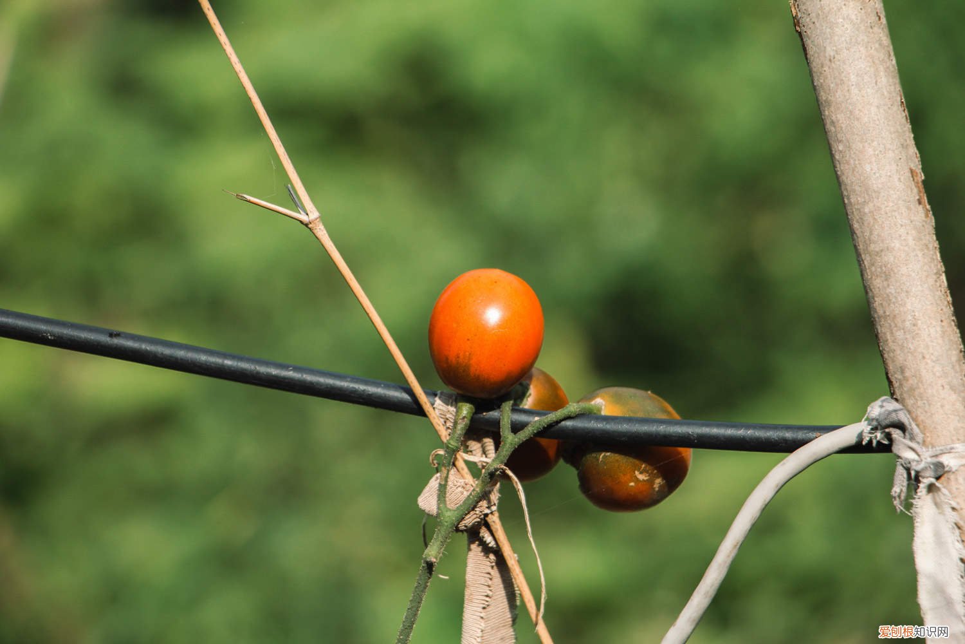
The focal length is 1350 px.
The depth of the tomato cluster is 37.2 centimeters.
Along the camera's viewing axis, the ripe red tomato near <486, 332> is 37.1 centimeters out.
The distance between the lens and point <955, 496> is 33.9 centimeters.
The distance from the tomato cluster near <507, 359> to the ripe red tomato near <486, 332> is 1.0 centimeters.
